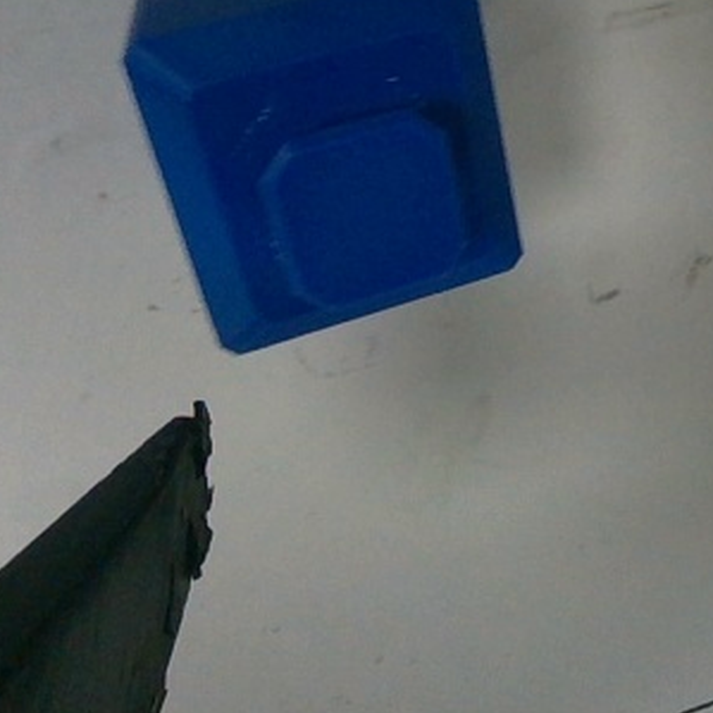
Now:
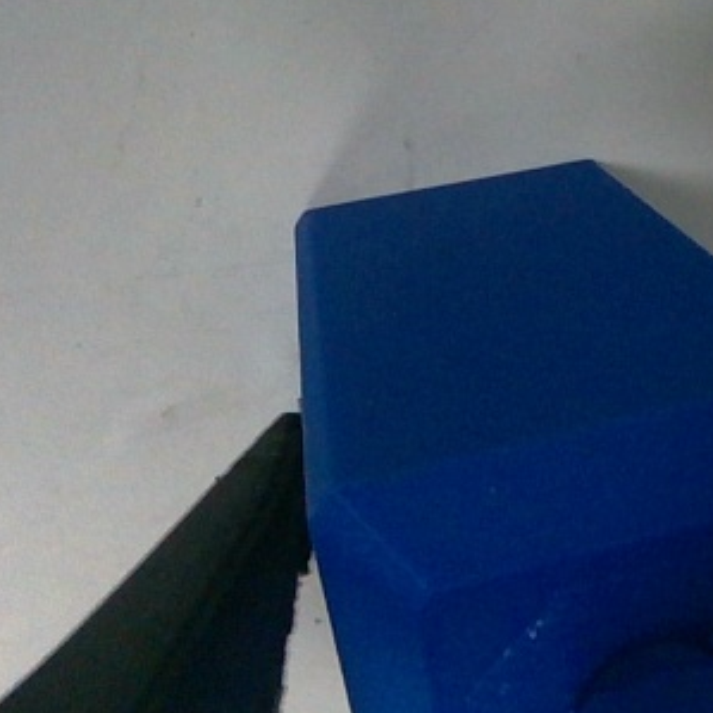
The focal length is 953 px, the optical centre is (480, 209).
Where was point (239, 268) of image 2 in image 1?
[97, 23]
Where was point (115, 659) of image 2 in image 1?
on the gripper
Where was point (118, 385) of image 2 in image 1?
[14, 121]
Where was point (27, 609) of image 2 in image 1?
out of view
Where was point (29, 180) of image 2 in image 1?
out of view
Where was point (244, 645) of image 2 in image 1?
on the gripper
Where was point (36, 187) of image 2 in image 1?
out of view
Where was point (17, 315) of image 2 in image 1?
out of view
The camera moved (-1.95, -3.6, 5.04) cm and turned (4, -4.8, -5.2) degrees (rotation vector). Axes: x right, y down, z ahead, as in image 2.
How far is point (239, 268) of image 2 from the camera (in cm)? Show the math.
Match in image 1: (97, 23)
Lens distortion: small
Without the rotation = (97, 23) rotated by (-4, 4.8, 5.2) degrees = (205, 67)
Disparity in y = 67 − 268 = -201 px
Pixels from centre = 67 − 209 = -142 px
Depth = (focal length × move down − pixels from centre × move ahead) ÷ disparity = (953 × (-3.6) − (-142) × 5.04) ÷ (-201) = (-3430.8 − (-715.68)) ÷ (-201) = -2715.12 ÷ (-201) = 13.5 cm
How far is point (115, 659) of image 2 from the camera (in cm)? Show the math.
Match in image 1: it moves with the camera, so can't triangulate
Estimated depth ≈ 6.7 cm
